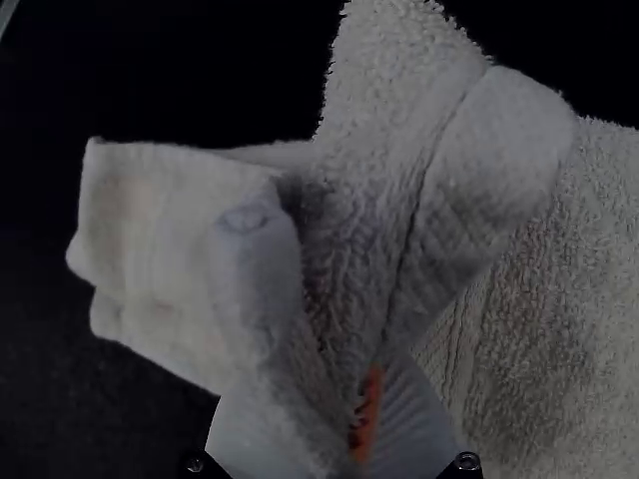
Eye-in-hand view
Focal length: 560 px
Pixel 28,252 has a depth from the camera of 35.1 centimeters.
Relative to the camera, pixel 10,379 sits at a depth of 33.2 centimeters.
Pixel 34,373 sits 31.5 centimeters from the camera.
Pixel 26,342 appears at a camera distance of 32.8 centimeters.
The straight-line distance between pixel 28,252 and pixel 94,392 is 14.0 centimeters.
The real-world distance between pixel 10,379 and pixel 34,373 is approximately 4.2 centimeters.
